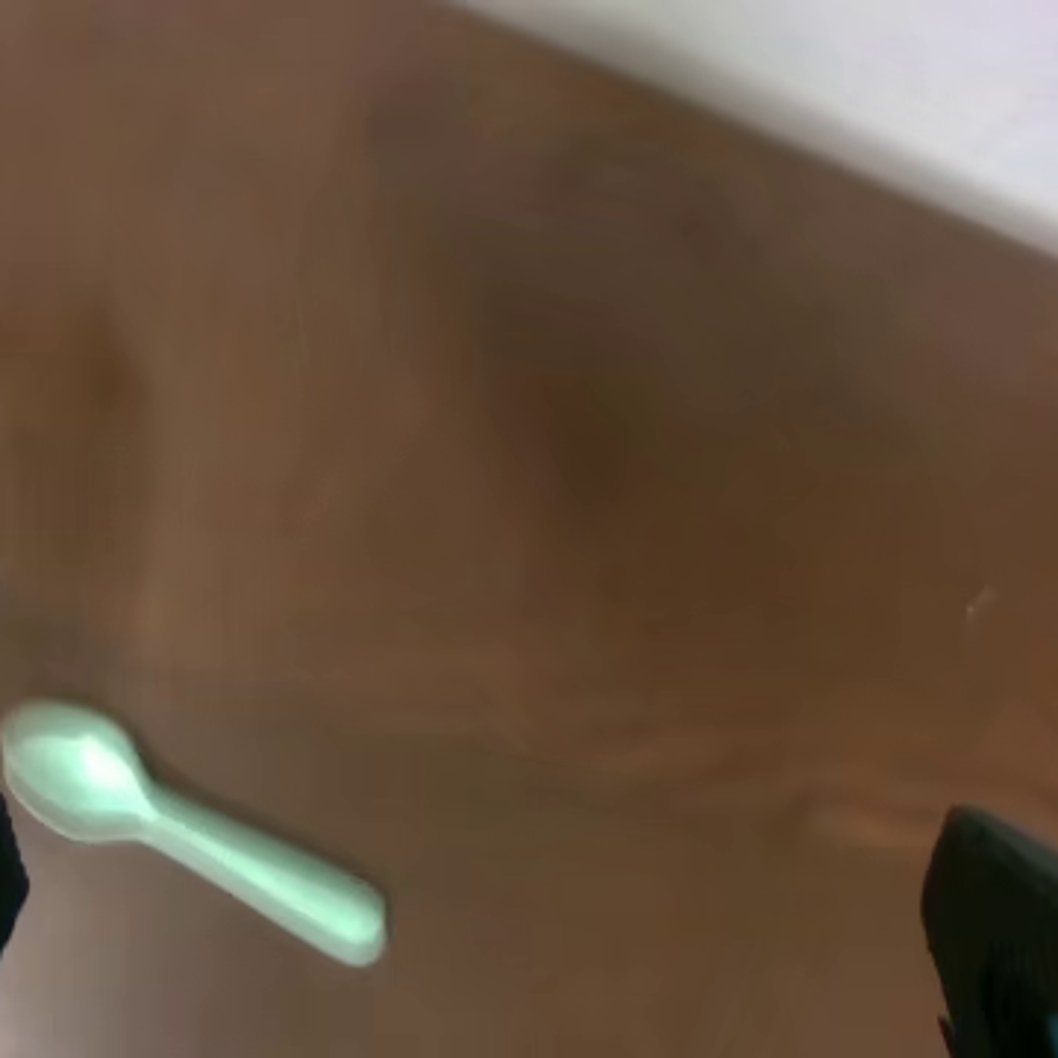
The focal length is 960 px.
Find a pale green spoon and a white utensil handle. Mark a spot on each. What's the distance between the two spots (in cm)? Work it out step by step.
Pale green spoon: pixel (77, 780), depth ≈ 34.9 cm
White utensil handle: pixel (321, 900), depth ≈ 36.8 cm
Difference across the image ≈ 10.1 cm
Depth difference = 36.8 − 34.9 = 1.9 cm
Distance = √(difference across the image² + depth difference²) = √(10.1² + 1.9²) = 10.3 cm
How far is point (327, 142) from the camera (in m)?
0.425
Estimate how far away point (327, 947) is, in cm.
36.8
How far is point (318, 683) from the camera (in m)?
0.385
